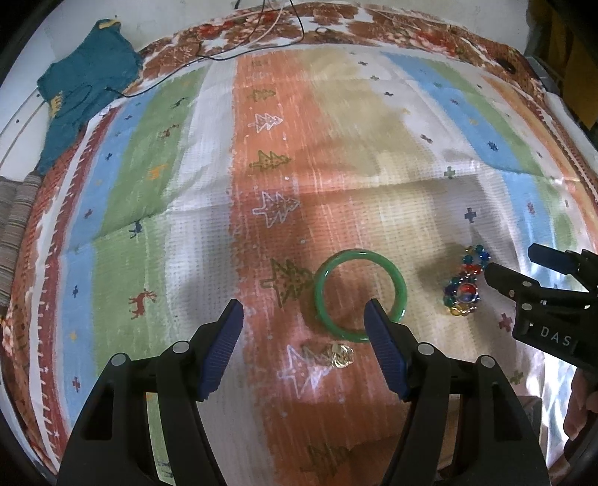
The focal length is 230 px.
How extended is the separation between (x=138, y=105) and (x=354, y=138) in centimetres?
43.1

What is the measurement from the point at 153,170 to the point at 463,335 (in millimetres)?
364

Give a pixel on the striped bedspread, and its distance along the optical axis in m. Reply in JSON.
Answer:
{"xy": [283, 157], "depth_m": 0.221}

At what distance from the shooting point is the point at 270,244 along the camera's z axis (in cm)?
18.3

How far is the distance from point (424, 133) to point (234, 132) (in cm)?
23.2

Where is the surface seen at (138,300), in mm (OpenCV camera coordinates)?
(-148, 48, 163)

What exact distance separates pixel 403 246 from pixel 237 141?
0.20m

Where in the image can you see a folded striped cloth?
[17, 224]

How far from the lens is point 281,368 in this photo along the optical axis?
142mm

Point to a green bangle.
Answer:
(360, 295)

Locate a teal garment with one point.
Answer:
(79, 93)

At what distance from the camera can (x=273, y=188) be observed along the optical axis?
0.668 ft

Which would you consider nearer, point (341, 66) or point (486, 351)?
point (486, 351)

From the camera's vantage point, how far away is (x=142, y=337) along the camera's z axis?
15.0cm

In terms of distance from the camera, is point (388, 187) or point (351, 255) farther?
point (388, 187)

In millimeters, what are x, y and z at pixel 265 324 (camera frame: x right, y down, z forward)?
(-27, 55, 156)

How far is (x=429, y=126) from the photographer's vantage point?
239 millimetres

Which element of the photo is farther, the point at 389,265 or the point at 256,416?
the point at 389,265

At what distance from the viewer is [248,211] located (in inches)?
7.67

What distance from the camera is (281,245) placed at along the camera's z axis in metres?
0.18

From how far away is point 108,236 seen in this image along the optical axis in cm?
19.0
